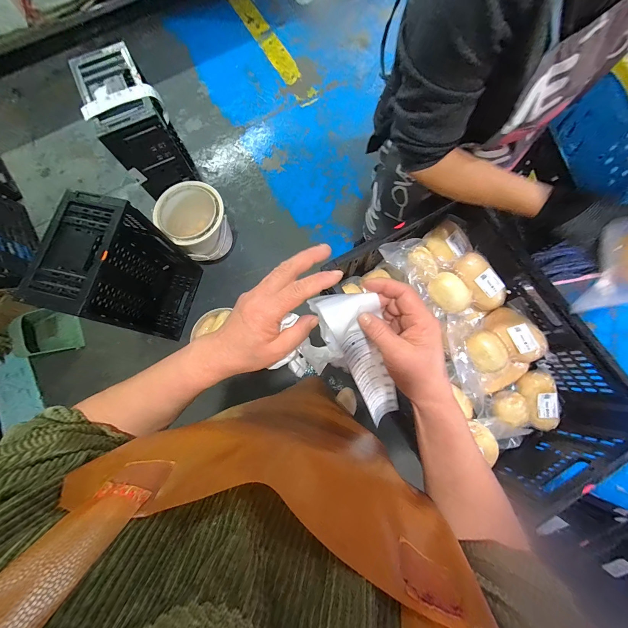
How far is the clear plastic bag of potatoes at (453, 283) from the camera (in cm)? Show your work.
Edge pixels: (417, 278), (504, 286)
Physical span ≈ 20.4 cm
Apparent span = √((504 - 417)² + (286 - 278)²) = 87 px
Focal length ≈ 270 px
Distance from the camera = focal length × physical span / apparent span = 270 × 20.4 / 87 = 63.3 cm
